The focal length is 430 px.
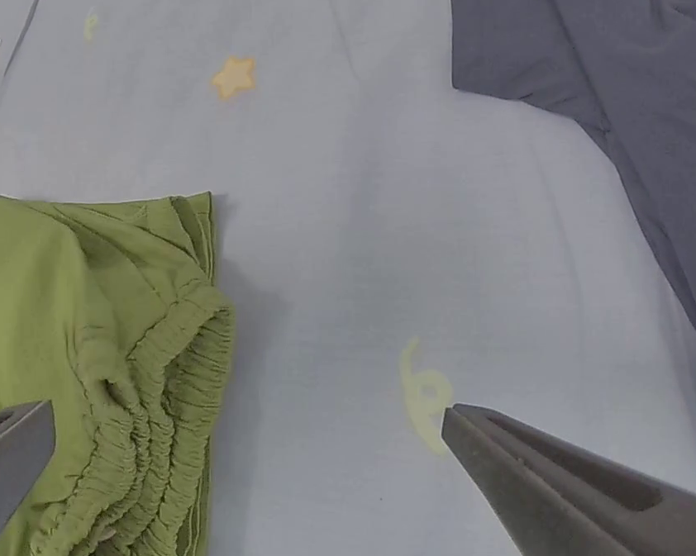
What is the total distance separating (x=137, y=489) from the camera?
0.186 meters

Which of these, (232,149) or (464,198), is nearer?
(464,198)

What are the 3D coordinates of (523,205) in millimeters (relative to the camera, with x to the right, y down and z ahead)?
(86, -33, 205)

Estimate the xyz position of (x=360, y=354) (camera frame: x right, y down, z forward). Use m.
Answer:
(0.007, 0.037, 0.211)

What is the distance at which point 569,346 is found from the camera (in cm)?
18.9

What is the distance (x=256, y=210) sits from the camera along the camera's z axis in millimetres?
241

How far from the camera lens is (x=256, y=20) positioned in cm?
27.3

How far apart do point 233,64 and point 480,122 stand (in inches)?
6.79

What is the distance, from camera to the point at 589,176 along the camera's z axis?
19.9 centimetres

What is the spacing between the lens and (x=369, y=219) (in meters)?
0.224

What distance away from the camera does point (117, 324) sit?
0.200m

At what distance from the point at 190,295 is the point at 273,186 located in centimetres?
8.1

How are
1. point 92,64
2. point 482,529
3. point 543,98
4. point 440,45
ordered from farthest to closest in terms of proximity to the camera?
point 92,64, point 440,45, point 543,98, point 482,529

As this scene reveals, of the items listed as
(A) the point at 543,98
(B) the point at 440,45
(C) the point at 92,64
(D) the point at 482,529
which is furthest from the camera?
(C) the point at 92,64

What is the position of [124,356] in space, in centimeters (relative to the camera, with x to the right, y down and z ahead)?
(-10.7, 4.2, 19.1)

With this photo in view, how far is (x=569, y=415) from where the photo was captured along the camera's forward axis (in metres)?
0.183

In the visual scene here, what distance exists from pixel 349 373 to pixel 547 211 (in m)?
0.122

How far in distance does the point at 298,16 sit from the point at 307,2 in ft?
0.045

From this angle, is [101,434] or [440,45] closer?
[101,434]

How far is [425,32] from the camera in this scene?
0.236 m

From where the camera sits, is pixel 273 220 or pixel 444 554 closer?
pixel 444 554

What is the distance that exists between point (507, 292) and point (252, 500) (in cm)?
16.0

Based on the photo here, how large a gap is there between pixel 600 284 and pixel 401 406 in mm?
105
